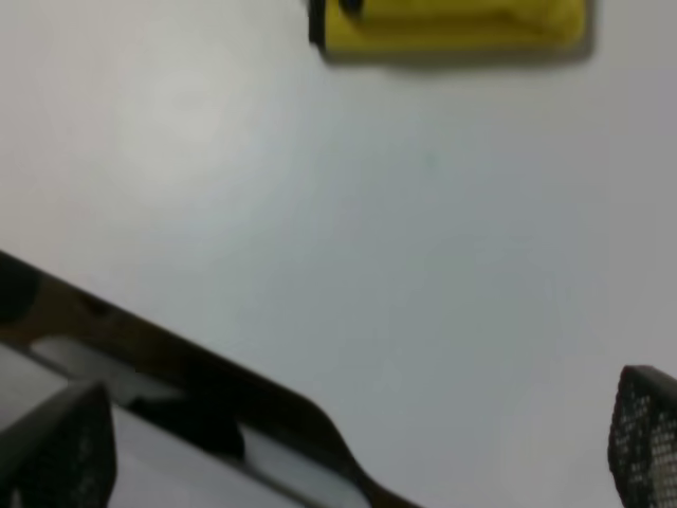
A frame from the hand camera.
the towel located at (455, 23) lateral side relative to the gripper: Right.
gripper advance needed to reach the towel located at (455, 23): 12 inches.
